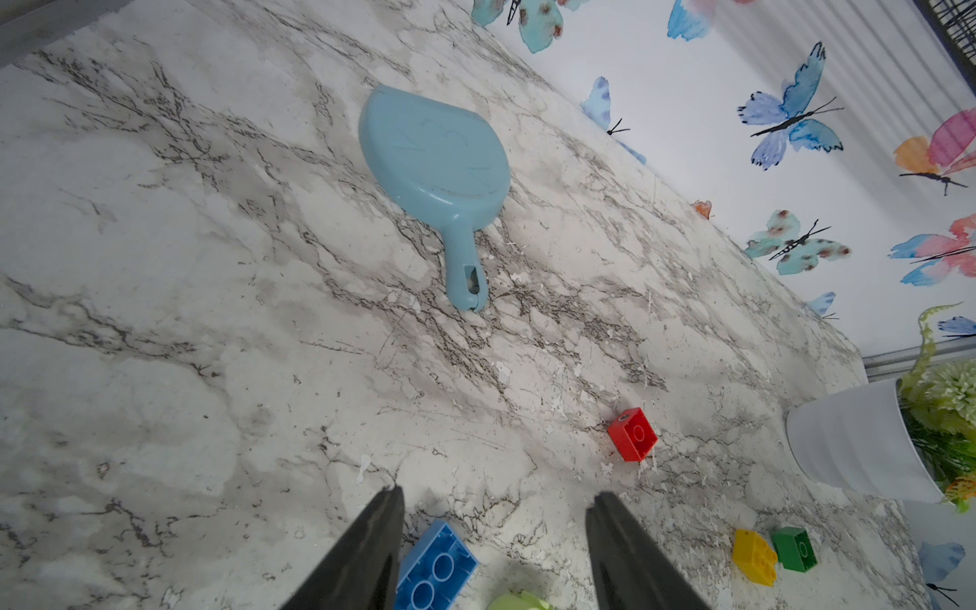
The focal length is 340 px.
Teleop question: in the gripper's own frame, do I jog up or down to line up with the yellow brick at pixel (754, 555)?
down
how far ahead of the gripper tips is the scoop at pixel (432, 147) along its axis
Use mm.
265 millimetres
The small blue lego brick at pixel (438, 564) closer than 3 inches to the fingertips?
no
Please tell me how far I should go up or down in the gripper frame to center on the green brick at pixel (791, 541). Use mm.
271 millimetres down
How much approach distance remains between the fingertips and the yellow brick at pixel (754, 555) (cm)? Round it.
13 centimetres
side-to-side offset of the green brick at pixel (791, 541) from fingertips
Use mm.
310 millimetres right
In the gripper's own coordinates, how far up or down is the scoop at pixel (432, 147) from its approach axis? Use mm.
73 millimetres up
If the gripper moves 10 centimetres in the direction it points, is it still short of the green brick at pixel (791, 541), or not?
yes
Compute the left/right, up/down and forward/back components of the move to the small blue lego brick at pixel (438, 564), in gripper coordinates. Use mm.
32 millimetres left / 129 millimetres down / 55 millimetres forward
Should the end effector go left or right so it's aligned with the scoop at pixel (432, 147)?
left
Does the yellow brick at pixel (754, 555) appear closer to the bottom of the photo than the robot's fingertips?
yes
